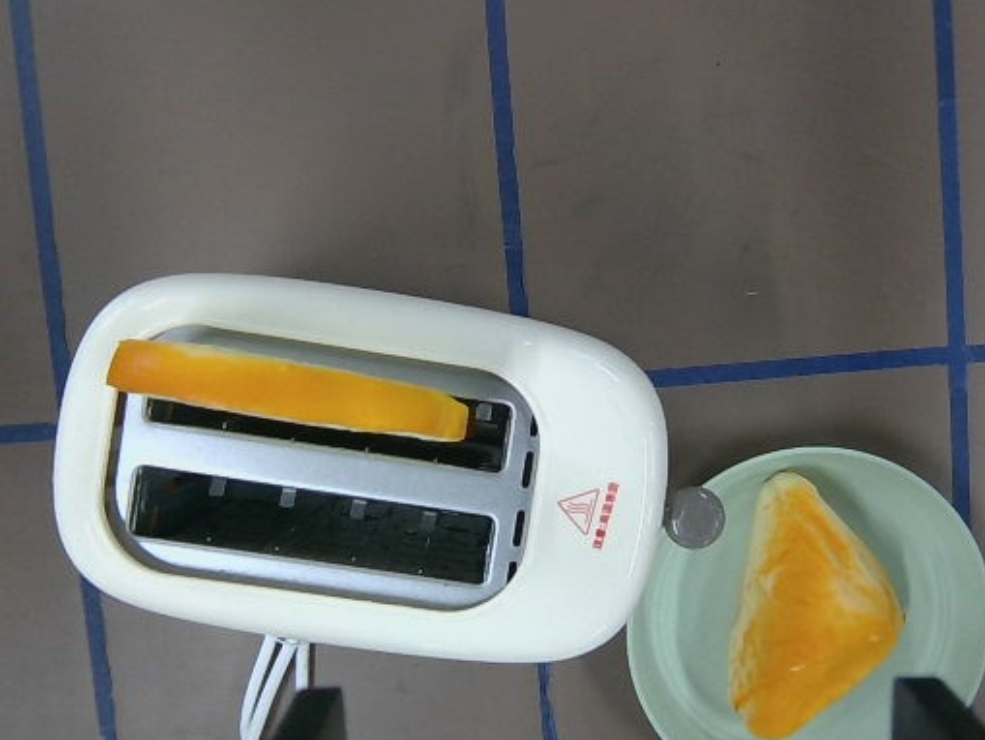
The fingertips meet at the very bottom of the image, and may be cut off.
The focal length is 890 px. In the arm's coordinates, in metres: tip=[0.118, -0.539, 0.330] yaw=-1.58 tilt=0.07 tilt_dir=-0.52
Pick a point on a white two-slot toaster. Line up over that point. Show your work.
White two-slot toaster: pixel (583, 417)
Going straight down, the gripper lands at: (566, 521)
Gap right in the image: about 0.007 m
Gap up in the image: about 0.038 m
Image right, in the arm's axes = (cos(yaw), sin(yaw)) = (cos(-1.58), sin(-1.58)) = (-0.009, -1.000)
Image up, in the arm's axes = (-sin(yaw), cos(yaw)) = (1.000, -0.009)
Move = gap right * image right + gap up * image up = 0.007 * (-0.009, -1.000) + 0.038 * (1.000, -0.009) = (0.038, -0.007) m
New position = tip + move = (0.118, -0.539) + (0.038, -0.007) = (0.156, -0.546) m
Distance to move = sqrt(0.038^2 + (-0.007)^2) = 0.039 m
Lined up to begin with (within 0.02 m)? 0.039 >= 0.02, so no
